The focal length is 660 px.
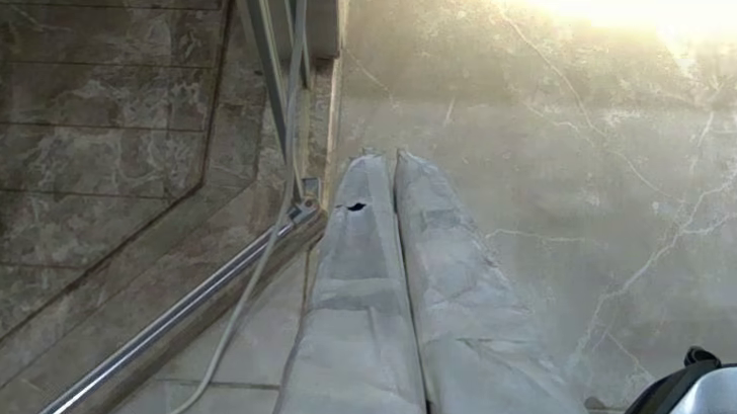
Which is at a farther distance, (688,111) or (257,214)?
(688,111)

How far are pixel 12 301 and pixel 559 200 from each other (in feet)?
1.643

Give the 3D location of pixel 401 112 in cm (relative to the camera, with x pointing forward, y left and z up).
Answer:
(65.4, -3.0, 9.5)

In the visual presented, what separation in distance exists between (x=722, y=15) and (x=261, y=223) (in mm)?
547

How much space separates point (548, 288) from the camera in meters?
0.605

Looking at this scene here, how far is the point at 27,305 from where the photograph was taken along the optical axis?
53.8 centimetres

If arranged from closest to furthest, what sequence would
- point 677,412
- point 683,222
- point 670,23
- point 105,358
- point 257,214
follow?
point 677,412 < point 105,358 < point 257,214 < point 683,222 < point 670,23

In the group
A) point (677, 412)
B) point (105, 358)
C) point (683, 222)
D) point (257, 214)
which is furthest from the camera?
point (683, 222)

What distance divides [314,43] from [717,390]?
1.367 ft

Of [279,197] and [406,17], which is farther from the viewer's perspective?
[406,17]

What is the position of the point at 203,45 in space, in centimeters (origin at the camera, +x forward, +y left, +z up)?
(64.5, 16.7, 16.3)

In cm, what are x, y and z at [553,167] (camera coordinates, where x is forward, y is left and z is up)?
(65.1, -17.7, 4.0)

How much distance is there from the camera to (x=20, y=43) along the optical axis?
0.632 meters

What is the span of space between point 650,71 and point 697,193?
13.9cm

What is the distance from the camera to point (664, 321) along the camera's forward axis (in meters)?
0.598

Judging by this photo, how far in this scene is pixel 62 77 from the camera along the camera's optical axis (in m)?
0.621

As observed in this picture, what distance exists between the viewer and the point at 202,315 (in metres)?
0.547

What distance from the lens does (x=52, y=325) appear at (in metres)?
0.534

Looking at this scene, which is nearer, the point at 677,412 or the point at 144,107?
the point at 677,412

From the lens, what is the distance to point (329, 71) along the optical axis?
0.623 meters

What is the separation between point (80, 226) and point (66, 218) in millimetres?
16

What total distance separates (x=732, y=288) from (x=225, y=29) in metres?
0.539

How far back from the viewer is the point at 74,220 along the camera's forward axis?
0.570 metres
